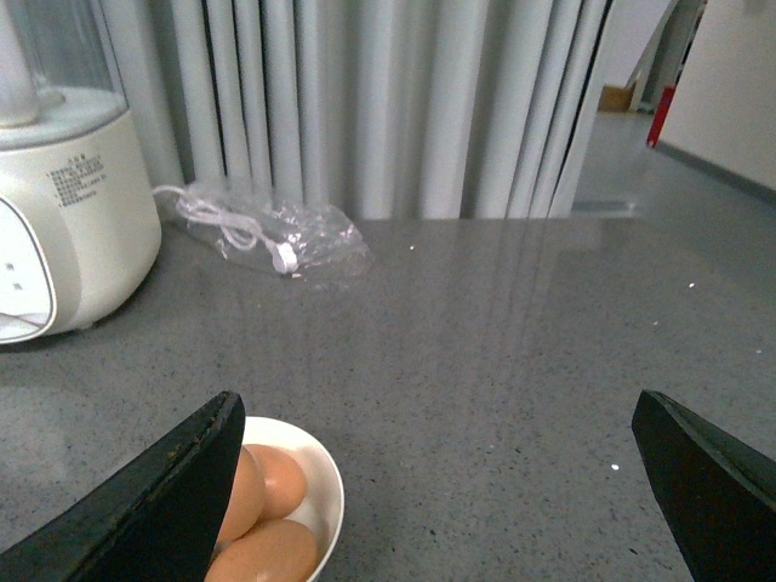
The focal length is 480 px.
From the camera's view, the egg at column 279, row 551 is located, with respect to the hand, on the left.
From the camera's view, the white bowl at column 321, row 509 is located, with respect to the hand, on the left.
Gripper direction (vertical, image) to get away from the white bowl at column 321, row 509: up.
